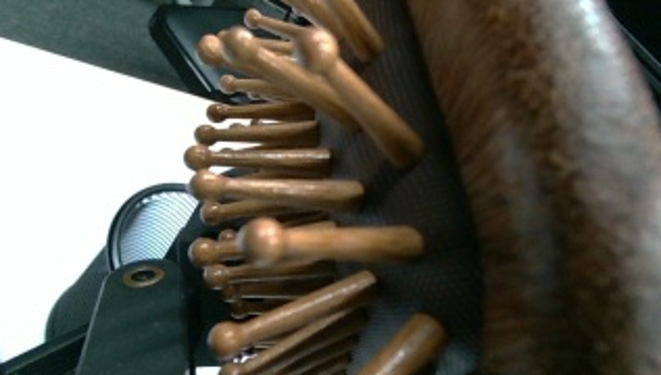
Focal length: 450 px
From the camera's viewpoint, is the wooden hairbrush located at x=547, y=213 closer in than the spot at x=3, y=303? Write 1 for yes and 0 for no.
1

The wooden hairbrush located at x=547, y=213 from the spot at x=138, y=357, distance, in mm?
Around 58 mm, point to point.

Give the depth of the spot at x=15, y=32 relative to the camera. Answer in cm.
About 114.1 cm from the camera.

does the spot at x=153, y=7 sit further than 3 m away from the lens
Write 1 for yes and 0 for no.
0

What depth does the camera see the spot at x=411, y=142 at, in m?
About 0.067 m from the camera.

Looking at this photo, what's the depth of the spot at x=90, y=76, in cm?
38.2 cm.

